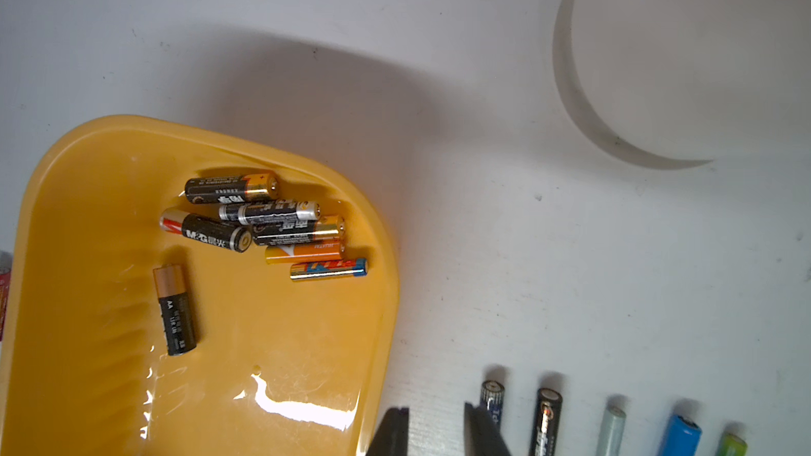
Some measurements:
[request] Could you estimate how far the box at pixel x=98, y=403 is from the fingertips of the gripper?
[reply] 21.0 cm.
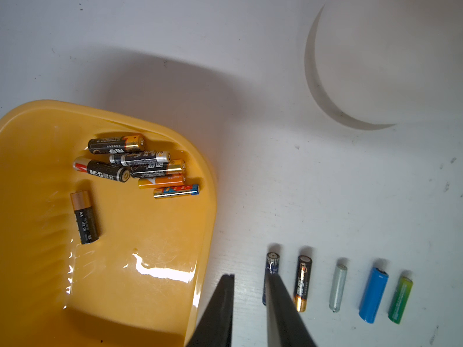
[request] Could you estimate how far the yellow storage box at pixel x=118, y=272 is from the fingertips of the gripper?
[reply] 18.0 cm.
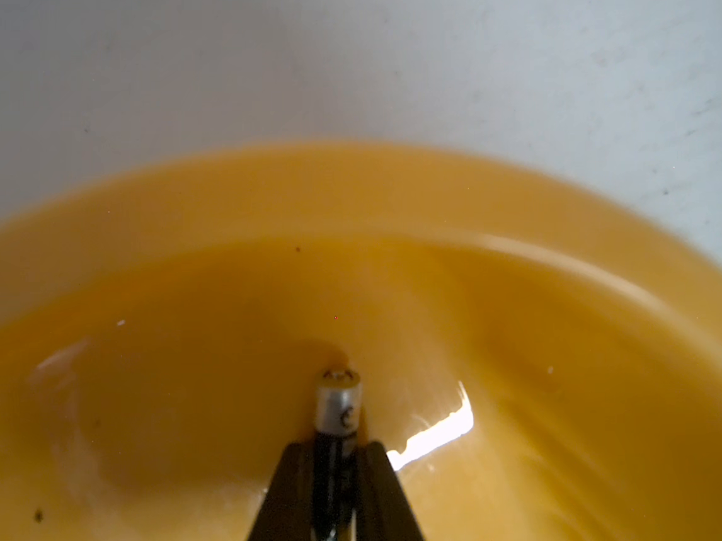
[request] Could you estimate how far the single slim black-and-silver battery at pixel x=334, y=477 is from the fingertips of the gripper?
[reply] 0.7 cm.
